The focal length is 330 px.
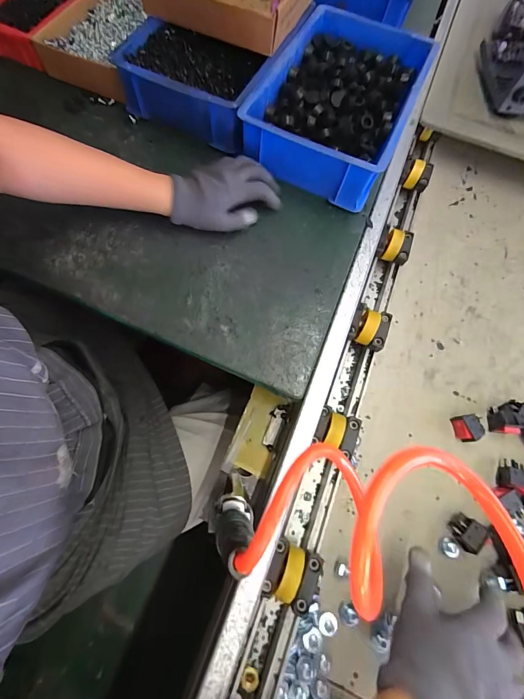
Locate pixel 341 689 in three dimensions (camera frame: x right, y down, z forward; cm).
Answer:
(7.9, 33.8, 39.1)

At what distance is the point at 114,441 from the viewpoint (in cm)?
44.3

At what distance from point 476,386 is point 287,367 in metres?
0.290

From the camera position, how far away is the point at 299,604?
0.362 metres

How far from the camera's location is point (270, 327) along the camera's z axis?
0.403m

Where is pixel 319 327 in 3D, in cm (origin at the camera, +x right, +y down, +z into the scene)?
(6.9, -3.0, 40.9)

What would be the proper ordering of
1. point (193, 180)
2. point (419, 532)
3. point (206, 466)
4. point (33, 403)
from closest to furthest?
point (33, 403) < point (193, 180) < point (419, 532) < point (206, 466)

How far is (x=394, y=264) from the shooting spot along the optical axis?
0.494 meters

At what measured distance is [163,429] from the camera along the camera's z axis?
0.521 m

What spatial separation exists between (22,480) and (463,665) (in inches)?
14.57

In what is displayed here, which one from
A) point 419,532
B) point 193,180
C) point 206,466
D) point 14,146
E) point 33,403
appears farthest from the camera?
point 206,466

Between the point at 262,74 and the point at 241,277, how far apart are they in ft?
0.888

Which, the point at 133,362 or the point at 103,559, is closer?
the point at 103,559

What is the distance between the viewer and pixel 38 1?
0.466m

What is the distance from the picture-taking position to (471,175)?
60.4 cm

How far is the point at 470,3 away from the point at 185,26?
0.681 metres

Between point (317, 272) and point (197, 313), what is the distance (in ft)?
0.541

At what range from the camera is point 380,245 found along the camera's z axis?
1.593 feet

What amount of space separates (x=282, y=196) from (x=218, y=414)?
362mm

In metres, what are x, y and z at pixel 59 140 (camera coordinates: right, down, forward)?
(-0.224, -0.232, 0.331)

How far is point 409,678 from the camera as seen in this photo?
0.299 m

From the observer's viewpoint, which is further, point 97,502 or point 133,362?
point 133,362

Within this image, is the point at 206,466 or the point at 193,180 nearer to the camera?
the point at 193,180
